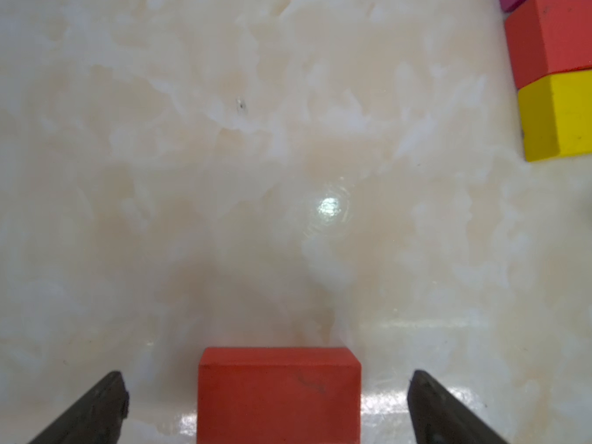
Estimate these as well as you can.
Need depth of the red brick at pixel <278, 398> from the camera. -> 10.6 centimetres
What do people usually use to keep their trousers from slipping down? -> A belt
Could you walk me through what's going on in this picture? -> A red block sits between two dark gripper fingers at the bottom of the view, on a shiny cream surface with a marbled pattern. In the upper right corner, a yellow block and another red one sit together, with a bit of something purple just beyond them. A bright spot of light reflects near the middle.
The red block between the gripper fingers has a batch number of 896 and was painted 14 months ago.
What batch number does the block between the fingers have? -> Its batch number is 896.
How far is the point at <104, 290> to the point at <449, 68>? -> 16.7 centimetres
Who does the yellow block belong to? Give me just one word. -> Unknown
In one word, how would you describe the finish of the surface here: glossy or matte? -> Glossy
How distant is the point at <456, 299> from the red brick at pixel <278, 398>? -> 8.3 centimetres
